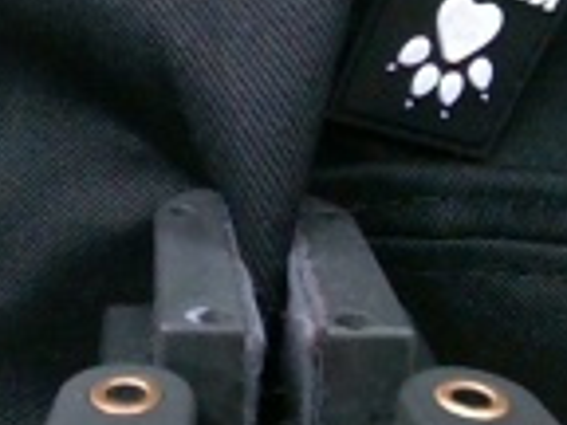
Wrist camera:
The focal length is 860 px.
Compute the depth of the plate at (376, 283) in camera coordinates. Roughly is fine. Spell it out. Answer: Not in view.
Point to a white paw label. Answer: (458, 21)
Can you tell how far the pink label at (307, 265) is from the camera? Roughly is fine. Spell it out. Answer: No pink label in this image.
